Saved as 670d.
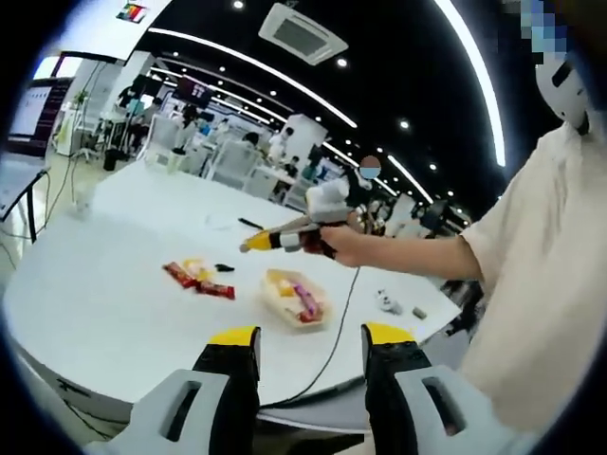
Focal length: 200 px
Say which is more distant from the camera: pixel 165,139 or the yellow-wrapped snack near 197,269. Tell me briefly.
Pixel 165,139.
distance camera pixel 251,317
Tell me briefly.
Looks like 39.6cm.
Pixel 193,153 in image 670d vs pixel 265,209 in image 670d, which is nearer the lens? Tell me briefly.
Closer: pixel 265,209 in image 670d
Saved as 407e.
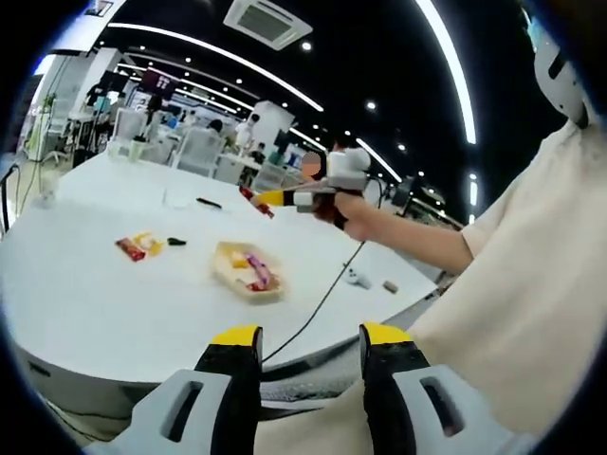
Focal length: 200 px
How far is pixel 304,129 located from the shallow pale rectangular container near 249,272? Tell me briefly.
My estimate is 555.5cm.
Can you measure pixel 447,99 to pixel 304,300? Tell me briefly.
Estimated: 321.9cm.
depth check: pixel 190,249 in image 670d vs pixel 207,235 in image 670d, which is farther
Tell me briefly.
Pixel 207,235 in image 670d sits farther back.
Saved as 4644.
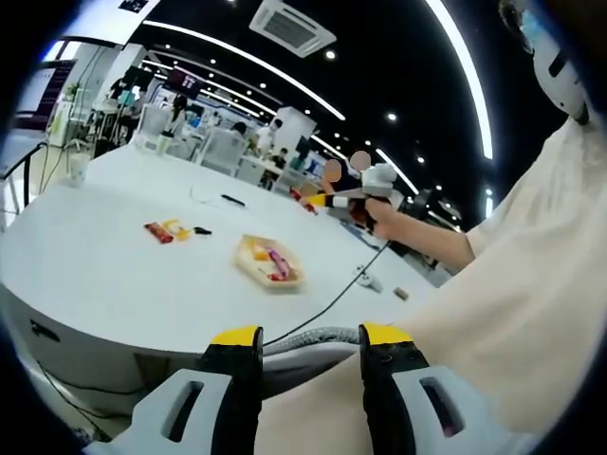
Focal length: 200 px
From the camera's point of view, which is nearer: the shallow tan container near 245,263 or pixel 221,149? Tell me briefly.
The shallow tan container near 245,263.
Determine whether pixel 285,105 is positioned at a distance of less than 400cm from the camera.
Nope.
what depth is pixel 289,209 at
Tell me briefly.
Somewhere near 127.8cm.
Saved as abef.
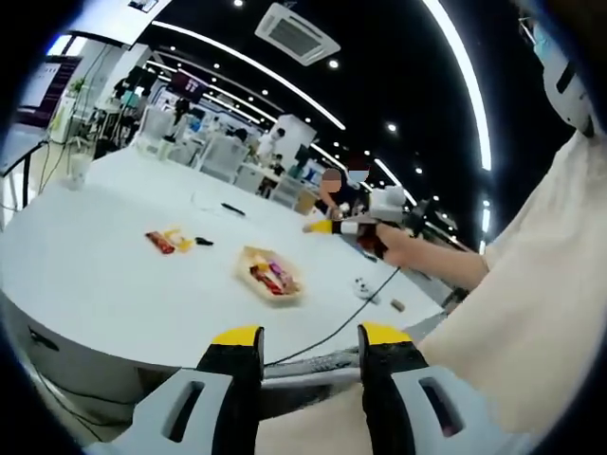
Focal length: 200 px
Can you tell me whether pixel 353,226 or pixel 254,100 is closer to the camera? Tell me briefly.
Looks like pixel 353,226.
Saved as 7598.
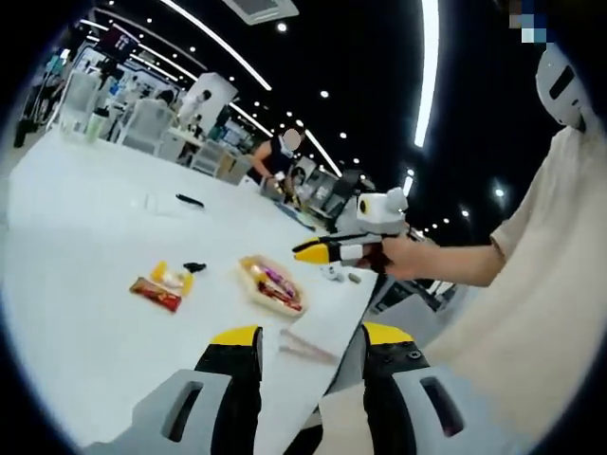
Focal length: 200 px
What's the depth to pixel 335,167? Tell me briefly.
526.3cm from the camera.
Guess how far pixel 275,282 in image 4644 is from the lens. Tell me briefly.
Depth: 44.5cm.
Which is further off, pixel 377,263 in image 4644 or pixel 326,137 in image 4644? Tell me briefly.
Pixel 326,137 in image 4644 lies farther out.
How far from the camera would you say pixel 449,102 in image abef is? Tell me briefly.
Depth: 182.3cm.
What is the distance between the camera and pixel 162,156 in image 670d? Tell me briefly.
Maybe 160.3cm.
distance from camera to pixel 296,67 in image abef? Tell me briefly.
It's roughly 291.2cm from the lens.
